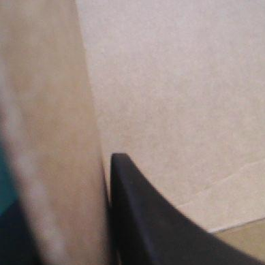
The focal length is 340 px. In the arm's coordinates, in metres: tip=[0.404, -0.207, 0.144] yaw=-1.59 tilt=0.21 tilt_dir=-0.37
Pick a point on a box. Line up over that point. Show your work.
Box: at (188, 47)
Going straight down, the gripper lands at: (78, 134)
Error right in the picture ≈ 0.057 m
Error up in the picture ≈ 0.043 m
Picture right, in the arm's axes = (cos(yaw), sin(yaw)) = (cos(-1.59), sin(-1.59)) = (-0.019, -1.000)
Picture up, in the arm's axes = (-sin(yaw), cos(yaw)) = (1.000, -0.019)
Move = error right × picture right + error up × picture up = 0.057 × (-0.019, -1.000) + 0.043 × (1.000, -0.019) = (0.042, -0.058) m
New position = tip + move = (0.404, -0.207) + (0.042, -0.058) = (0.446, -0.265) m
Length of the move = √(0.042² + (-0.058)²) = 0.072 m
Already lined up (within 0.02 m)? 0.072 ≥ 0.02, so no
